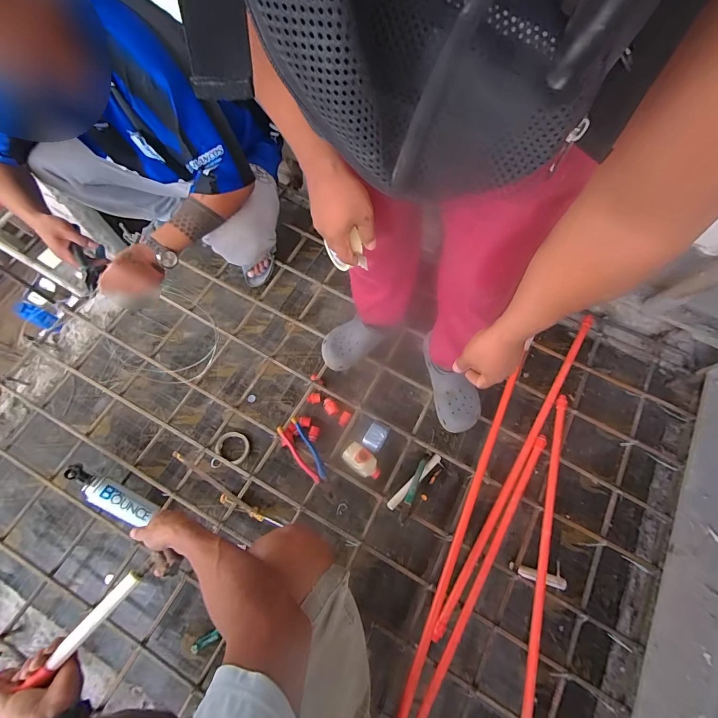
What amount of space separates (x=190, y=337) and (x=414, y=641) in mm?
1047

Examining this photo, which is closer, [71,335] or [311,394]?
[311,394]

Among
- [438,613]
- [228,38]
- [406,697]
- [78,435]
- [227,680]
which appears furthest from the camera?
[78,435]

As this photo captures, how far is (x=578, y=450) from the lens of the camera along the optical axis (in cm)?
110.4

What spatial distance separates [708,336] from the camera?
1.010m

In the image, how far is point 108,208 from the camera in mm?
1001

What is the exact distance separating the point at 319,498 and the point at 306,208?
3.552 feet

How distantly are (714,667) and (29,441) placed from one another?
68.63 inches

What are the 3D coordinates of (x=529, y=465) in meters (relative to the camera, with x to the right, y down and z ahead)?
(0.453, 0.283, 0.983)

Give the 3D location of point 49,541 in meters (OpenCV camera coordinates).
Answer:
(-0.855, 0.503, 1.018)

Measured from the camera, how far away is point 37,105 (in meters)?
0.753

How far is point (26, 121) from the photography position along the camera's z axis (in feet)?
2.497

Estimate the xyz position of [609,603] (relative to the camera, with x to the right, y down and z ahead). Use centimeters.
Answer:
(64.8, 63.2, 95.5)

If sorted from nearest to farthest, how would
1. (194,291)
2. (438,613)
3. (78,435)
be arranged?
(438,613) < (78,435) < (194,291)

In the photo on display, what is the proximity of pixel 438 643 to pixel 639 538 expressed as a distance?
0.648 meters

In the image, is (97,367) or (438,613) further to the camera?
(97,367)

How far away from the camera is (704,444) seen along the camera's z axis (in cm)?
98.3

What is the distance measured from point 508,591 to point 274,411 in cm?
77.8

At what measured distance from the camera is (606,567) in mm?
993

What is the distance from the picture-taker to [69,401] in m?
1.126

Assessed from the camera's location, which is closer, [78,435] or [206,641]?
[206,641]

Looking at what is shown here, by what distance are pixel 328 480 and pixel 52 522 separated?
786 mm

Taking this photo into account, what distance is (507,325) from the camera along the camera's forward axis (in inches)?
19.94
